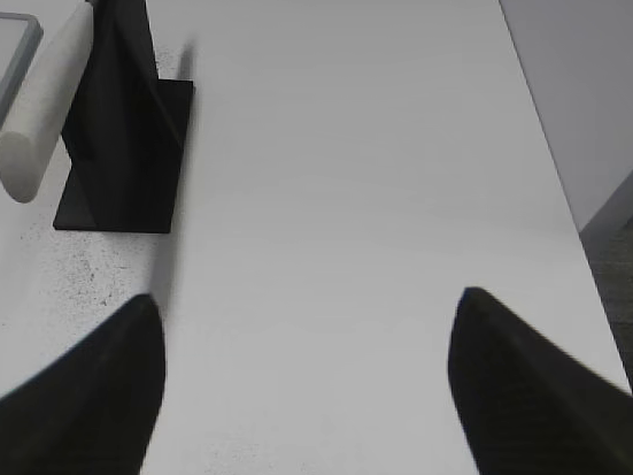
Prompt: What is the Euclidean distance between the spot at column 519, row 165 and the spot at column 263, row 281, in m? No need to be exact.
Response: ~0.24 metres

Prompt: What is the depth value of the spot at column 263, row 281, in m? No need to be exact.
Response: ~0.38 metres

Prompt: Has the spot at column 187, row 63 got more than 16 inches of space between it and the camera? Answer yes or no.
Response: Yes

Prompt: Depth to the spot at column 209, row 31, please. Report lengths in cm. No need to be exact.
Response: ~53 centimetres

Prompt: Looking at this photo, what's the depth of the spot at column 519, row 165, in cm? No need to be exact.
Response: ~46 centimetres

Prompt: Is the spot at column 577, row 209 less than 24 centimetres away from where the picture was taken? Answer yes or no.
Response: No

